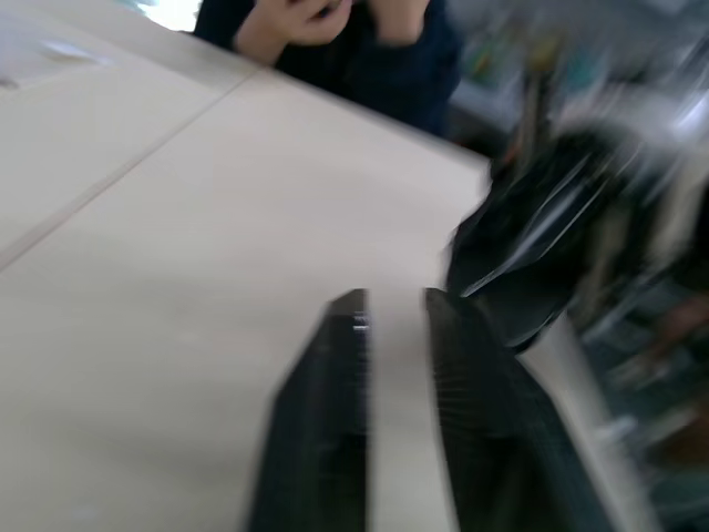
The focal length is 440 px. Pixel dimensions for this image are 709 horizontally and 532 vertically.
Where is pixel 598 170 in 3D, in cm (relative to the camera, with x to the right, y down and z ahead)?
(7.3, -2.9, 12.9)

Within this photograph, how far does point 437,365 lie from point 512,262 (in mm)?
52

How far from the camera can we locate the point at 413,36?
60.2 centimetres

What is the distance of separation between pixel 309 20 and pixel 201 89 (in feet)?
0.617

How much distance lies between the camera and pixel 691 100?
152 millimetres

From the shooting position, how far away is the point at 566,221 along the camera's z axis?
0.125 metres

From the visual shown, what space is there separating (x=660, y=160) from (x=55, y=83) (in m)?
0.437

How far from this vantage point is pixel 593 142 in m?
0.134

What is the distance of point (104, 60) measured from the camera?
438mm

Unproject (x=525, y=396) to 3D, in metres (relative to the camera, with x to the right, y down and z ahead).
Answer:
(0.026, 0.020, 0.066)

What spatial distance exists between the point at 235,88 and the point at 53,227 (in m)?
0.335

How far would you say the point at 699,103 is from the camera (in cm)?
15.2

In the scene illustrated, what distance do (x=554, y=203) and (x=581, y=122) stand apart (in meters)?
0.036

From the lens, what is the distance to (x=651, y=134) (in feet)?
0.436

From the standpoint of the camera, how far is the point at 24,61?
0.369m

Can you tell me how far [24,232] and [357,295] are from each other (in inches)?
9.11

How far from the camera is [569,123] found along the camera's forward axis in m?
0.141

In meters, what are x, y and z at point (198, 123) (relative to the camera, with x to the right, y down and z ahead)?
(-0.147, -0.137, 0.415)
